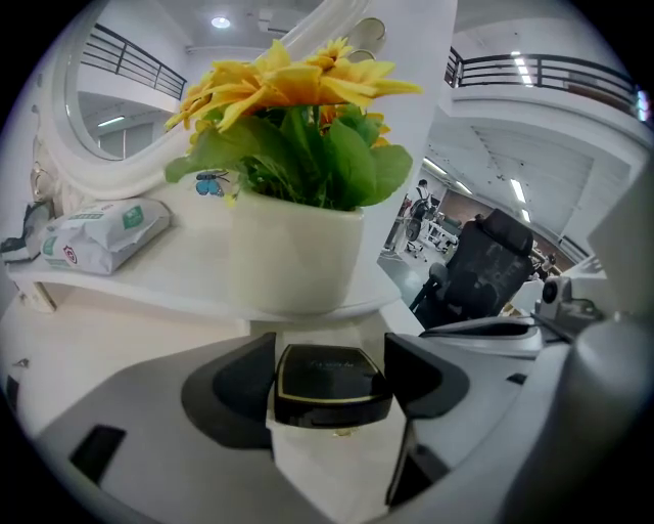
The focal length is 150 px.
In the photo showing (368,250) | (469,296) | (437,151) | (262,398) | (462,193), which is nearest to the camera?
(262,398)

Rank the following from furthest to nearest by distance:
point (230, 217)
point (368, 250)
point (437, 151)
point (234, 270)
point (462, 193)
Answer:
point (462, 193) > point (437, 151) > point (368, 250) > point (230, 217) > point (234, 270)

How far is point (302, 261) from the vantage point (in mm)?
84

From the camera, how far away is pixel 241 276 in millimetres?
95

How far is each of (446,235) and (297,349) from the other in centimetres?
482.4

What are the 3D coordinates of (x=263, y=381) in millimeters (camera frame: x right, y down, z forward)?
(-38, 68, 71)

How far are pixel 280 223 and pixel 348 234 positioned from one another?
0.038 metres

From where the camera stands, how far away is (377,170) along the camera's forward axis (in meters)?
0.105

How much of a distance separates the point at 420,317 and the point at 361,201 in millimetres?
964

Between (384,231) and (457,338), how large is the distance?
10.72 inches

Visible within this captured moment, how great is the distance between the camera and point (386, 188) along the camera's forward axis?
0.338ft

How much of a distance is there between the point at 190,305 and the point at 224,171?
0.436 ft

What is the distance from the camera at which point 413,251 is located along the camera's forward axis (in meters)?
3.530

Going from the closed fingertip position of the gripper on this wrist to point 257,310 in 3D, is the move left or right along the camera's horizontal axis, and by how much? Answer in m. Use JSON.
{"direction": "left", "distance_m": 0.062}

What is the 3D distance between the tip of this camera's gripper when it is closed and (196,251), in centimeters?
16.5

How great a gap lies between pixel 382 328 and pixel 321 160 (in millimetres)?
166

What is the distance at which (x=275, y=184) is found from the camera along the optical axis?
0.081 m

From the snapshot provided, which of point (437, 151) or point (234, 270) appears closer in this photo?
point (234, 270)

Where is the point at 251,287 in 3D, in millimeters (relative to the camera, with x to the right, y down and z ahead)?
(-51, 17, 95)

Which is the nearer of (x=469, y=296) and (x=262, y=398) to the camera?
(x=262, y=398)

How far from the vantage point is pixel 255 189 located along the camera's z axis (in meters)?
0.080

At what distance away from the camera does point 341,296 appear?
0.114m

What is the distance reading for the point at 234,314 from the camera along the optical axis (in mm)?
102

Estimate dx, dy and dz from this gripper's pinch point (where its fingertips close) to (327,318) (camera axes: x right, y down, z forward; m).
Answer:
(-0.010, -0.005, 0.014)

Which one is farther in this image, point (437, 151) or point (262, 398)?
point (437, 151)

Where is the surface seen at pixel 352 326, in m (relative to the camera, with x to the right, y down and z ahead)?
(0.031, 0.090, 0.199)

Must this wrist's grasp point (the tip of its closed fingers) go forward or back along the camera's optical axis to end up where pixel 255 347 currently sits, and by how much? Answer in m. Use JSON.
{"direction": "back", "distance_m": 0.040}
